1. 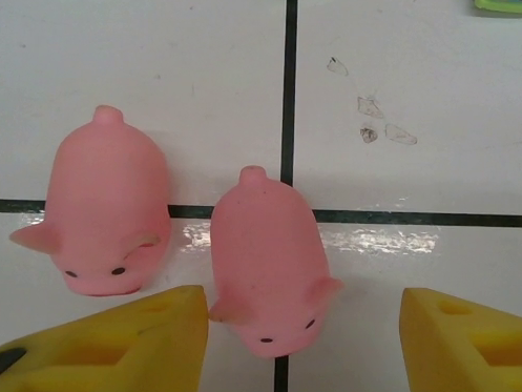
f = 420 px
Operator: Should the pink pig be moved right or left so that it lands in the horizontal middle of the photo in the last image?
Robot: Right
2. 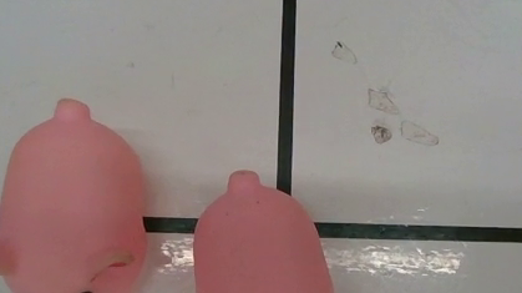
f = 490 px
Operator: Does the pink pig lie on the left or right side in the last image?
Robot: Left
